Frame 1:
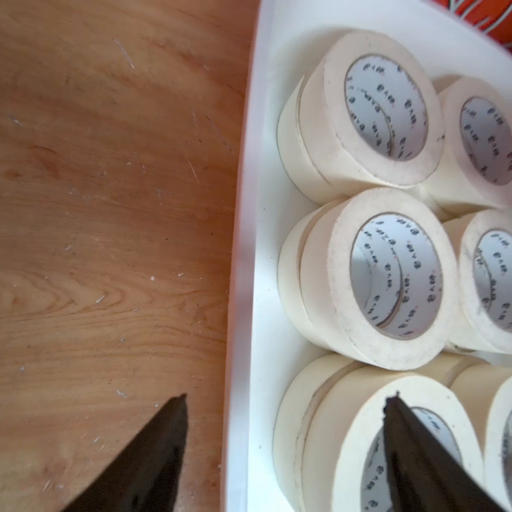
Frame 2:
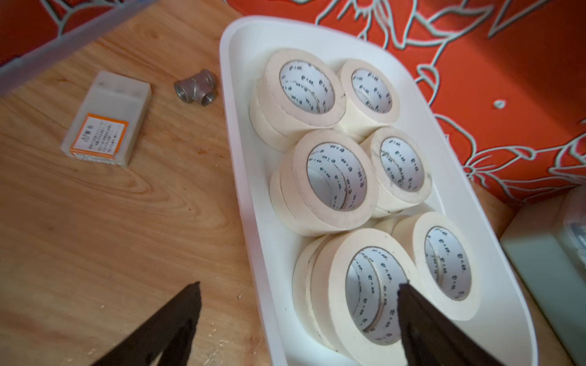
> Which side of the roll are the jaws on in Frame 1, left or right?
left
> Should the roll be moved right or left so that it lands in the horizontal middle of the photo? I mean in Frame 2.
left
